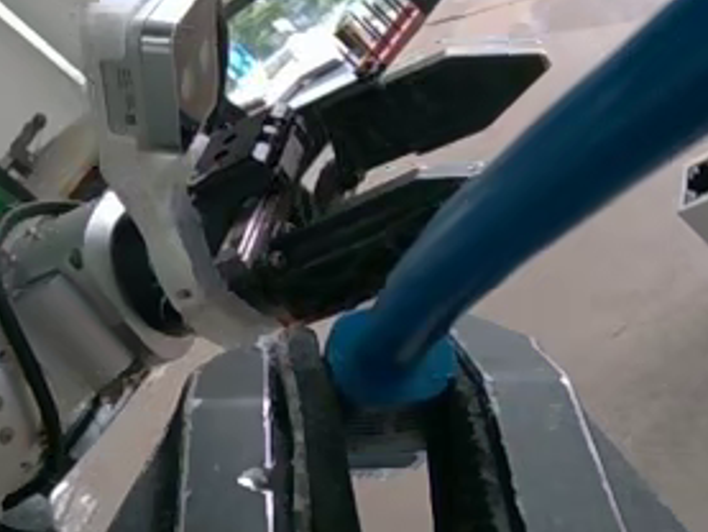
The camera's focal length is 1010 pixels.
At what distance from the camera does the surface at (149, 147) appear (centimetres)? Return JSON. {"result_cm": 26.4}
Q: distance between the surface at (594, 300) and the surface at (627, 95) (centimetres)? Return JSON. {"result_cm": 27.7}
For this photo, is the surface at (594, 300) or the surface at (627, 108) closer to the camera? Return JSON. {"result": "surface at (627, 108)"}
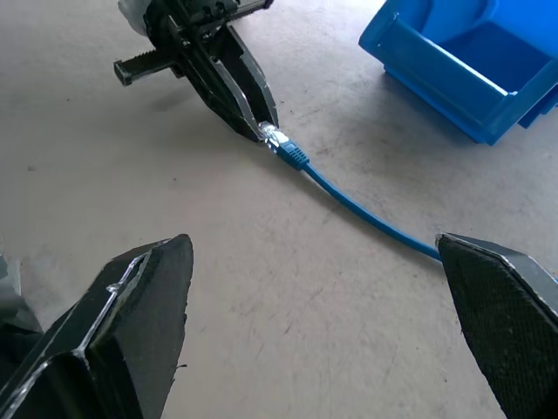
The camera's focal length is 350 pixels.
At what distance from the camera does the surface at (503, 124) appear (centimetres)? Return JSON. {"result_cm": 21.2}
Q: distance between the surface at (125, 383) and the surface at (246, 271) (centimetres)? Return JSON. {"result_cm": 12.0}
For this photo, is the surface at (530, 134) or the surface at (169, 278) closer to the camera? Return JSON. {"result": "surface at (169, 278)"}
